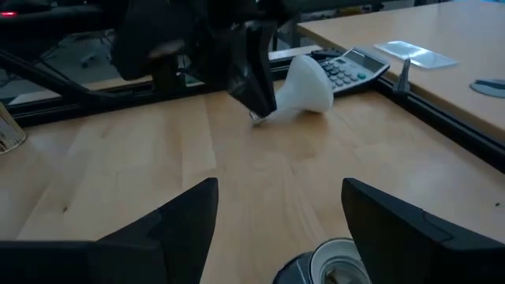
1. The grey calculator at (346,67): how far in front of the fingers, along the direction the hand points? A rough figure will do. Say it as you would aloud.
Sixteen inches.
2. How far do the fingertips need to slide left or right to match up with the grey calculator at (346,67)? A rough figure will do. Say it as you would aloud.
Right: six inches.
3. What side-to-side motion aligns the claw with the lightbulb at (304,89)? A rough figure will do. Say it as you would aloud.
Right: two inches.
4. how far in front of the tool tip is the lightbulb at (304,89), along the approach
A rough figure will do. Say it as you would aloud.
Eleven inches.
